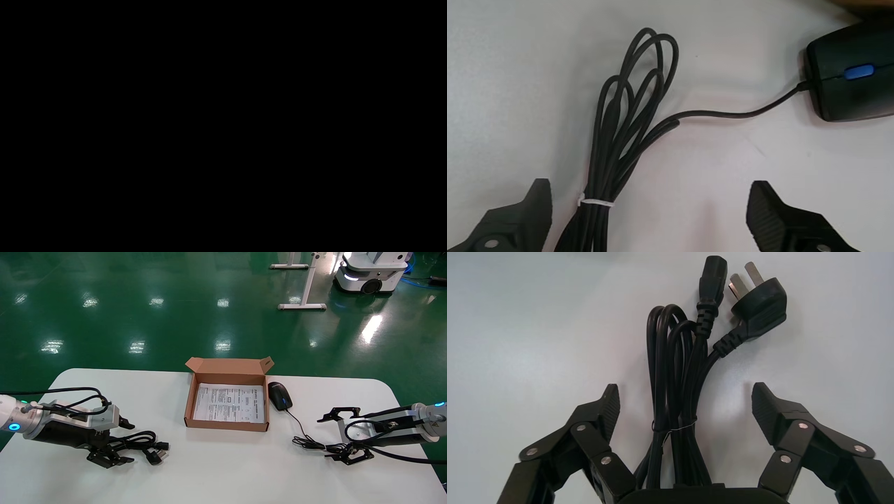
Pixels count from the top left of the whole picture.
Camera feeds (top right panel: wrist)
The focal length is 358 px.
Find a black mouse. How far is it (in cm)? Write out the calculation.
Location: (873, 67)
Opposite edges: (868, 21), (888, 114)
Span in pixels = sqrt((888 - 868)^2 + (114 - 21)^2) = 95 px
Actual span ≈ 5.6 cm
Distance = focal length * actual span / span in pixels = 358 * 5.6 / 95 = 21.1 cm
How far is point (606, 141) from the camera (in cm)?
16.7
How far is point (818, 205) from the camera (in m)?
0.208
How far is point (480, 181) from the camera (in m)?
0.158
